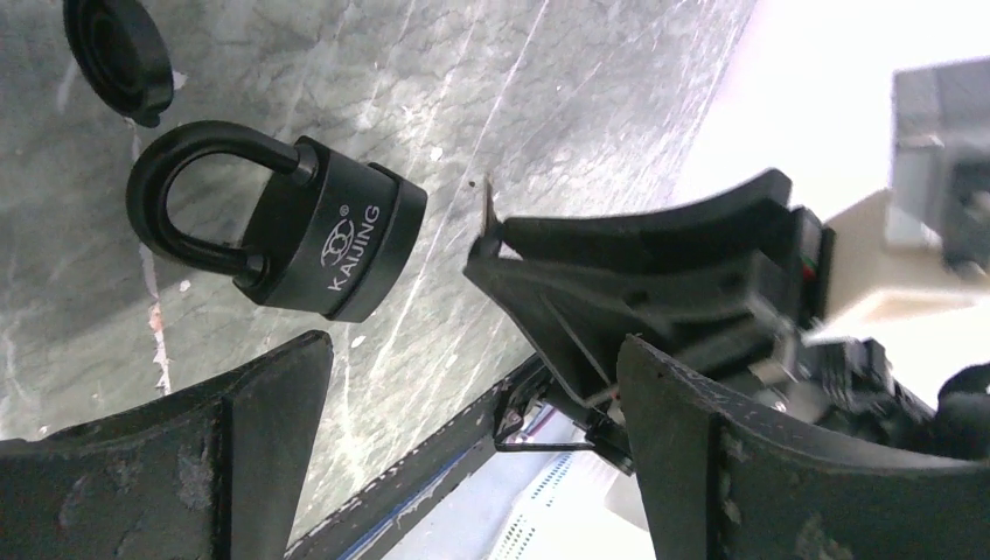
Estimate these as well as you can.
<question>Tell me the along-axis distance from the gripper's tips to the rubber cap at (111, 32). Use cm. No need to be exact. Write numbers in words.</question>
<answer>One centimetre</answer>
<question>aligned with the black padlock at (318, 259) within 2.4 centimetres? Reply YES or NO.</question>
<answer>NO</answer>
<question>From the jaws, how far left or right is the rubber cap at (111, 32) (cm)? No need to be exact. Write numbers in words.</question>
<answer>Six centimetres to the left</answer>
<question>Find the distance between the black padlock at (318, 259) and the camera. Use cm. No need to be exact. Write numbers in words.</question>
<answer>Sixteen centimetres</answer>
